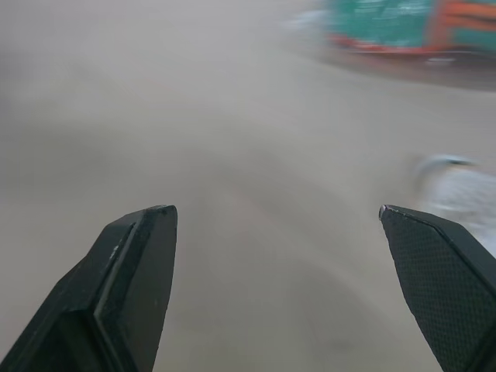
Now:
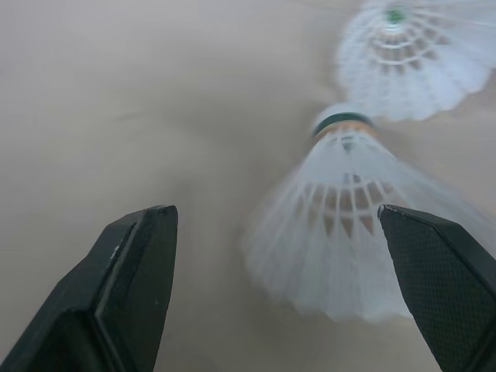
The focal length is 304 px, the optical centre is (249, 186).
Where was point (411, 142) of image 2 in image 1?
out of view
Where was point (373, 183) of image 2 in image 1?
out of view
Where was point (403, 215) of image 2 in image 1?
on the gripper
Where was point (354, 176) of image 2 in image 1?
out of view
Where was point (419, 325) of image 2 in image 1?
on the gripper
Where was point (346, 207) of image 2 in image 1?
out of view
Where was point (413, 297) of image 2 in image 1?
on the gripper
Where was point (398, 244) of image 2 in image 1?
on the gripper
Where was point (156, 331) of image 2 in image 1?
on the gripper
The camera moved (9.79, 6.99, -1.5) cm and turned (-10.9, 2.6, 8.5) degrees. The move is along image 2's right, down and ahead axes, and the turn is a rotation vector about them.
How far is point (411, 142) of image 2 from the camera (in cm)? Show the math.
Same point in image 1: out of view, so can't triangulate
Depth by eye ≈ 13.7 cm
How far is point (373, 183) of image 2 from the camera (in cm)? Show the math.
Same point in image 1: out of view, so can't triangulate
Depth by eye ≈ 12.1 cm
